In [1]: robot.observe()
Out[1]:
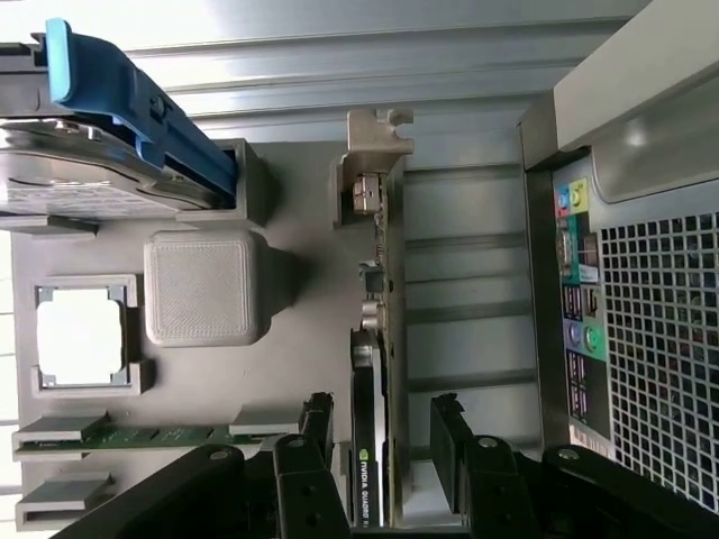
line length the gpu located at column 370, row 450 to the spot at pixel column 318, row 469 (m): 0.09
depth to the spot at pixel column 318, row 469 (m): 0.09
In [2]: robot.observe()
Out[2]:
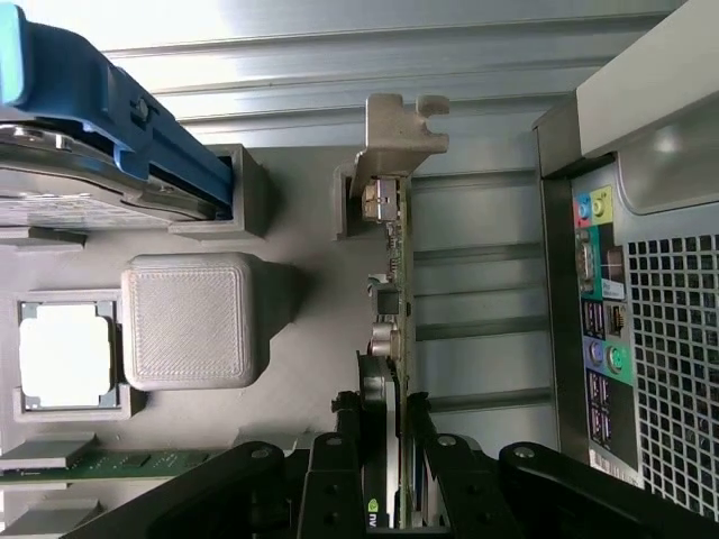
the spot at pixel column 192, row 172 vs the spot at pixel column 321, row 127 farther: spot at pixel column 321, row 127
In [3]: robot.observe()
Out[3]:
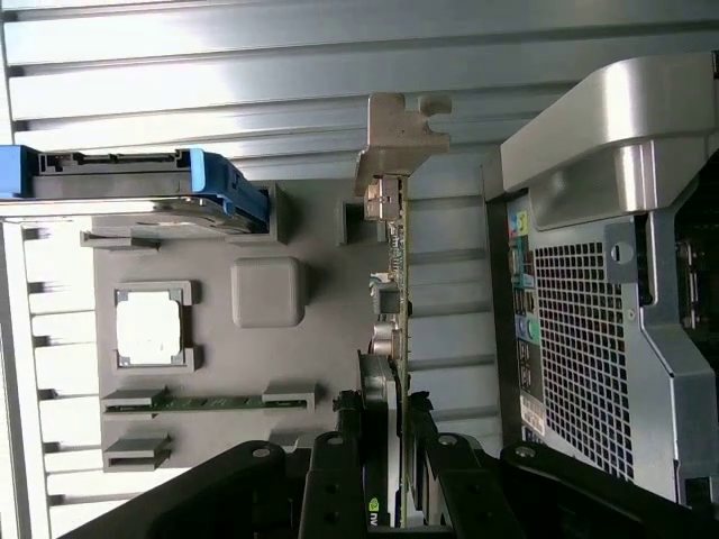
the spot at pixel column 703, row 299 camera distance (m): 0.31
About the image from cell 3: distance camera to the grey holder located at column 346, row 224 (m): 0.30
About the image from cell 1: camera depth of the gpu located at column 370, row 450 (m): 0.17
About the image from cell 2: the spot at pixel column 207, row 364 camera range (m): 0.09
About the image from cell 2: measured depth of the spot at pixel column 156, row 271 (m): 0.09
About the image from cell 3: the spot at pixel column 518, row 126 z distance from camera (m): 0.33
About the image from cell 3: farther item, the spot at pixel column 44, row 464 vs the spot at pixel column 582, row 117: spot at pixel column 44, row 464
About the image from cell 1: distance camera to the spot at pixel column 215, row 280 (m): 0.11
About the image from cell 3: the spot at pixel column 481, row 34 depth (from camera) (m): 0.33
